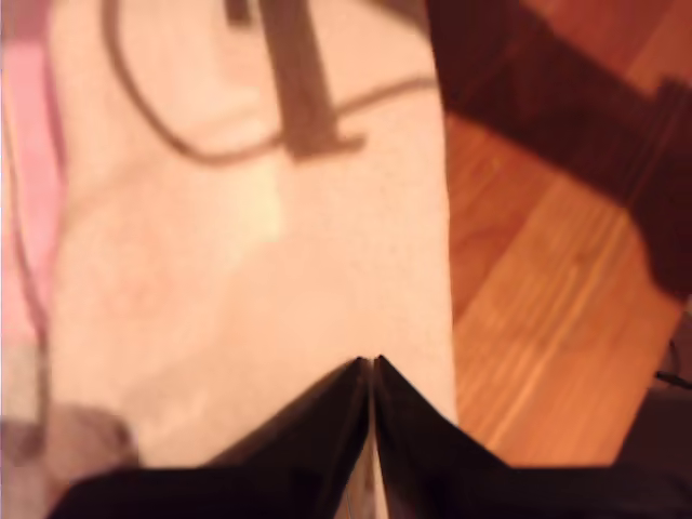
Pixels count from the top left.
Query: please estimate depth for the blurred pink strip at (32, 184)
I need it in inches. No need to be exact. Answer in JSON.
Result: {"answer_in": 5}
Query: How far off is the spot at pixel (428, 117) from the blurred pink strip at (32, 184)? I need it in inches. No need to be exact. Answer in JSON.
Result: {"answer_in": 4}
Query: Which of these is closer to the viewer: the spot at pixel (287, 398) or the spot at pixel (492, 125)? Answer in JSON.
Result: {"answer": "spot at pixel (287, 398)"}
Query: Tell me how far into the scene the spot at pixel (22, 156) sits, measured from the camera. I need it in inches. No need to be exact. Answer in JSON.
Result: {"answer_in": 5}
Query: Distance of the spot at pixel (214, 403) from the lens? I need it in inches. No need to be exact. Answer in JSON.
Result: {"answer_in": 5}
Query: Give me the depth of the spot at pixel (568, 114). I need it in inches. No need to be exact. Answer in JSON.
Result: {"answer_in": 8}
